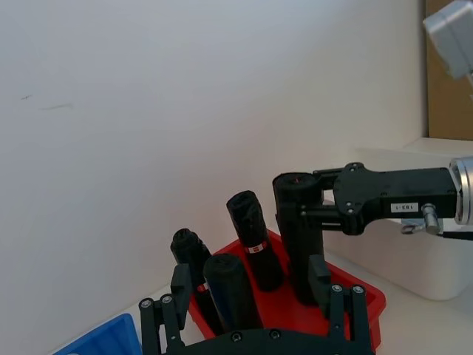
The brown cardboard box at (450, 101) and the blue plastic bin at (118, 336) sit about 889 mm from each other.
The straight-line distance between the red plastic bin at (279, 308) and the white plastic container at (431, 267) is 202 mm.
